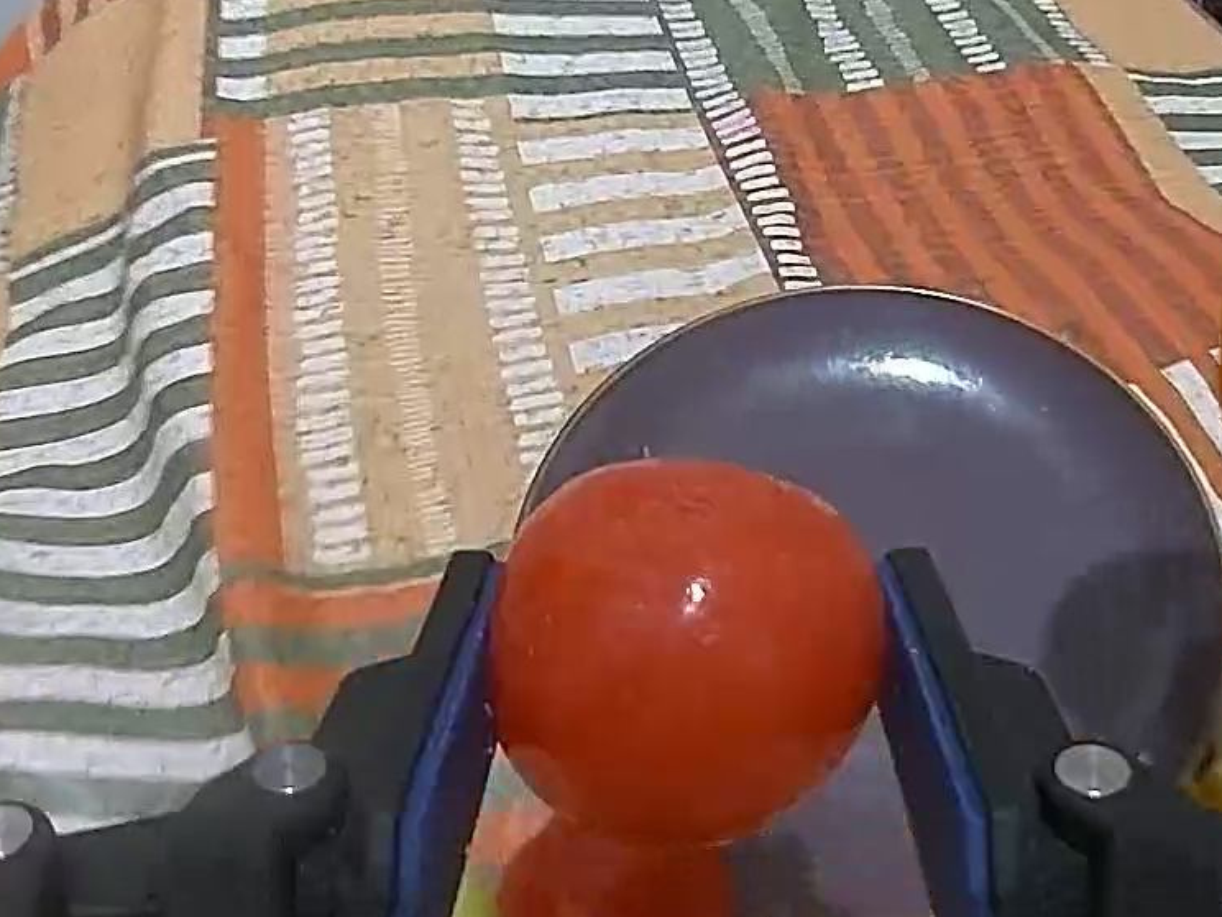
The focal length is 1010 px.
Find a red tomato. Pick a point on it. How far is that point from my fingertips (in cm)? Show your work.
Where the fingertips would meet: at (696, 585), depth ~ 13.1 cm
Red tomato: at (689, 622), depth ~ 9.2 cm
Forward = object depth - fingertip depth = 9.2 - 13.1 = -3.9 cm
Right of the fingertips ~ -0.1 cm
Down from the fingertips ~ -0.7 cm
Straight-line distance = sqrt(forward**2 + right**2 + down**2) = sqrt((-3.9)**2 + (-0.1)**2 + (-0.7)**2) = 4.0 cm
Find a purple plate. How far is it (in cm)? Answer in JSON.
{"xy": [953, 428], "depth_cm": 29.5}
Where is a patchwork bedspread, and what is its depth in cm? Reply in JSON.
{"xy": [32, 457], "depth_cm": 29.9}
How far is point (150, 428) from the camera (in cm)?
28.9
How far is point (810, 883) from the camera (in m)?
0.208
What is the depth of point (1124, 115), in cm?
44.1
